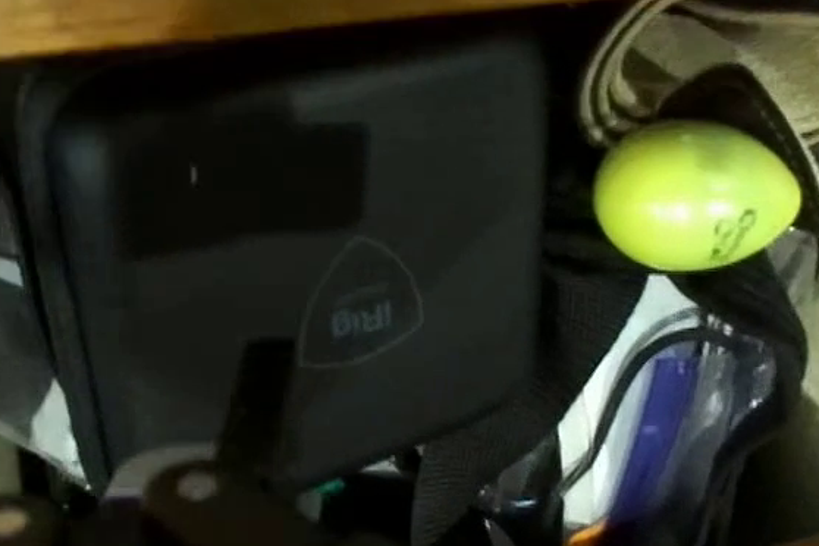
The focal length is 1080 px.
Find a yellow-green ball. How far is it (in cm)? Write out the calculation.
Pixel: (693, 188)
Endpoints: (595, 195), (800, 195)
Span in pixels = 800 - 595 = 205 px
Actual span ~ 5.1 cm
Depth = focal length * actual span / span in pixels = 1080 * 5.1 / 205 = 26.9 cm
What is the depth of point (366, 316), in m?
0.25
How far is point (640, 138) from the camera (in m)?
0.26
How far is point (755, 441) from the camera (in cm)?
30.9
